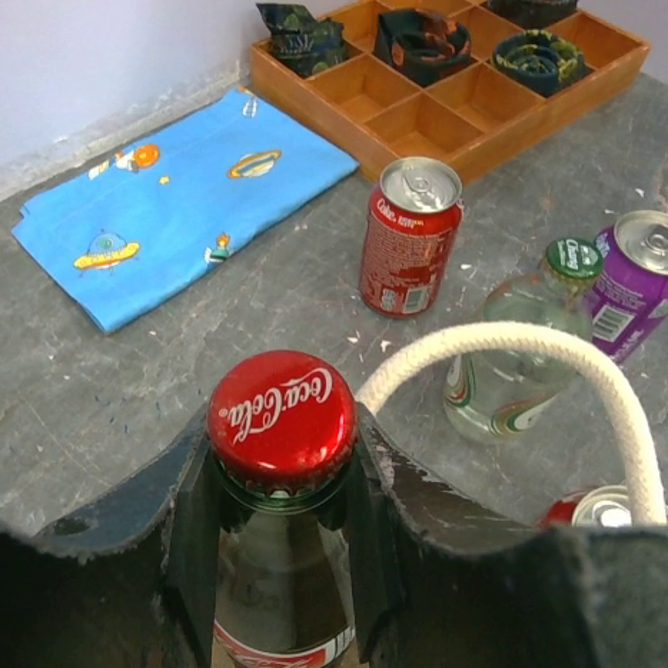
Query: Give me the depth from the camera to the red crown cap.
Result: Approximately 10.0 cm
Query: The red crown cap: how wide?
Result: Approximately 2.7 cm
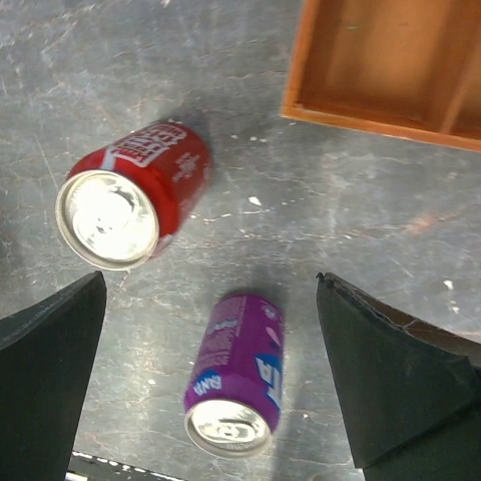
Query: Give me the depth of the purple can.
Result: Approximately 24.1 cm
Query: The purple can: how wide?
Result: Approximately 6.1 cm
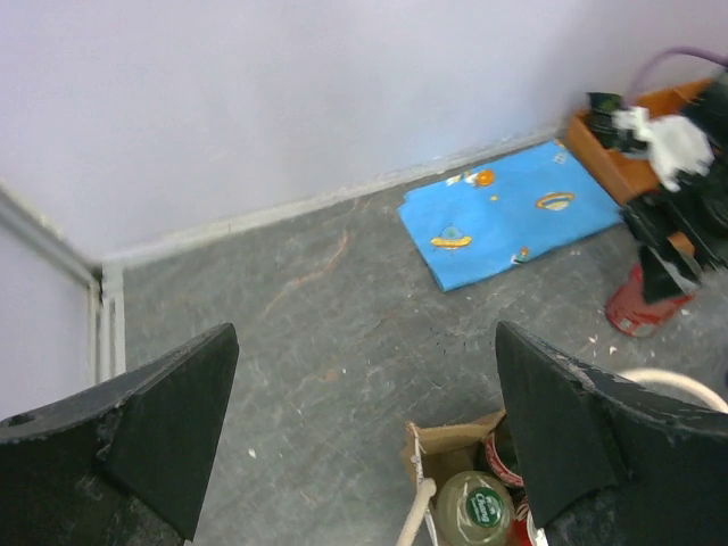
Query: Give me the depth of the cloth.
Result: Approximately 63.1 cm
